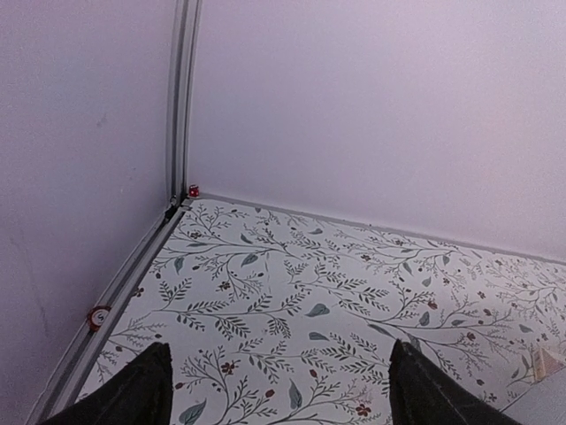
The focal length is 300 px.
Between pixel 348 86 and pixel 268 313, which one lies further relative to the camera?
pixel 348 86

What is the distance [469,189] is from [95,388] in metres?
0.647

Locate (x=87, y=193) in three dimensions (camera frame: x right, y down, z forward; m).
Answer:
(-0.220, -0.017, 0.297)

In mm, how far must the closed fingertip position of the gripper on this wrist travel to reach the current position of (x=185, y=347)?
222

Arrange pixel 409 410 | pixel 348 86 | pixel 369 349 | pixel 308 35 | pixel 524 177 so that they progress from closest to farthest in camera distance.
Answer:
pixel 409 410 < pixel 369 349 < pixel 308 35 < pixel 348 86 < pixel 524 177

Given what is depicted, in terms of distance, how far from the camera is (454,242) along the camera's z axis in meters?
0.535

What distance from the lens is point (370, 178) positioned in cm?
51.9

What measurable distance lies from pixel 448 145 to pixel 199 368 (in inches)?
20.09

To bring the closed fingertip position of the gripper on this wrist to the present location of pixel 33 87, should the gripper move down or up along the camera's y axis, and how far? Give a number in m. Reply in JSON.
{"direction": "up", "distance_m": 0.153}

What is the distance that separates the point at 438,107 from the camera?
44.3cm

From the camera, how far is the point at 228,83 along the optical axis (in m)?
0.460

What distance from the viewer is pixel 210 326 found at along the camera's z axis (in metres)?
0.302

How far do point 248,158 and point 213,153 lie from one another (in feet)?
0.208

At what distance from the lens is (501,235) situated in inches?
21.57

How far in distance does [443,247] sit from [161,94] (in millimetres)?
563

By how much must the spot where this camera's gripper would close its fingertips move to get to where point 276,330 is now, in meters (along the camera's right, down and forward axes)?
(-0.004, 0.082, 0.218)

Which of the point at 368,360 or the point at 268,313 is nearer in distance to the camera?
the point at 368,360

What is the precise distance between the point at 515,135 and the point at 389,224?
312 mm

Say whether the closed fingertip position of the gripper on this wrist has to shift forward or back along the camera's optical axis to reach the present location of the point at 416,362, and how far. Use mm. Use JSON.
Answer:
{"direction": "back", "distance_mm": 19}

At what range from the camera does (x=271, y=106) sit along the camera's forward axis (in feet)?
1.555

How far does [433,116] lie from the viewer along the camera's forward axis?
0.451 meters

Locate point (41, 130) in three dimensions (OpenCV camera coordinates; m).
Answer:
(-0.211, -0.069, 0.202)

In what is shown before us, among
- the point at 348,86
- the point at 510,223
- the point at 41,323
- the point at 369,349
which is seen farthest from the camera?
the point at 510,223

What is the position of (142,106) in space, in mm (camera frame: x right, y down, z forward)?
(-195, -144, 382)

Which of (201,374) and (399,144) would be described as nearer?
(201,374)

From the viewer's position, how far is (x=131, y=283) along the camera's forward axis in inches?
13.59

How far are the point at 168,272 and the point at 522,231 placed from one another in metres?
0.720
